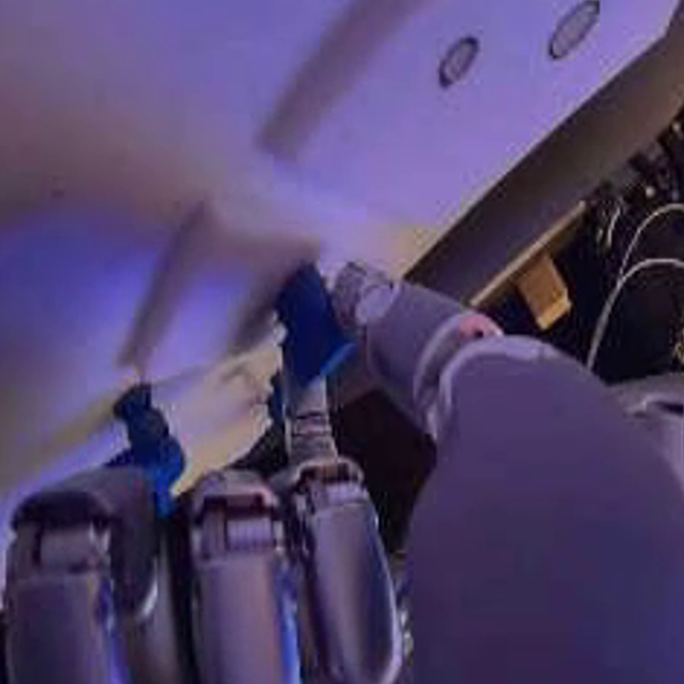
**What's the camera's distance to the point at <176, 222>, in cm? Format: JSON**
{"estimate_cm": 8.4}

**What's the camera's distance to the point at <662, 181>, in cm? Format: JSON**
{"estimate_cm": 52.3}

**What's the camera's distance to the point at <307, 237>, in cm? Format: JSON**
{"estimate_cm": 12.5}

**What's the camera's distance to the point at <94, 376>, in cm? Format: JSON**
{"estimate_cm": 10.1}

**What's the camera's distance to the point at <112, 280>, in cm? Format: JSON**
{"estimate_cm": 8.2}

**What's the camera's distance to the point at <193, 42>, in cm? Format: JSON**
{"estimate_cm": 5.6}

